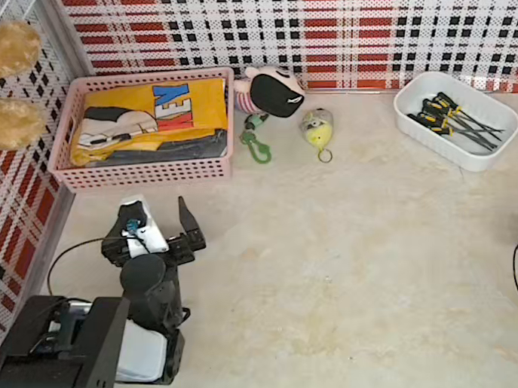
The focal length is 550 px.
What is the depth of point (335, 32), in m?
1.18
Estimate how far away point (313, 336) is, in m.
0.90
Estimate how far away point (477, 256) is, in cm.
98.9
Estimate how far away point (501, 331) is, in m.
0.90
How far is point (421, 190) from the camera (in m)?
1.08
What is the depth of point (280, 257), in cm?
98.4
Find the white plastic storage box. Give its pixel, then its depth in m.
(470, 126), 1.179 m
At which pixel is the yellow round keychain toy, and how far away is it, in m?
(317, 123), 1.125 m
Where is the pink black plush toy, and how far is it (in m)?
(262, 90), 1.095 m
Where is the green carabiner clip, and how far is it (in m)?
(262, 153), 1.136 m
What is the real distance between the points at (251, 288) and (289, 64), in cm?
52.8
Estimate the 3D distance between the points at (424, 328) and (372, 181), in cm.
31.0
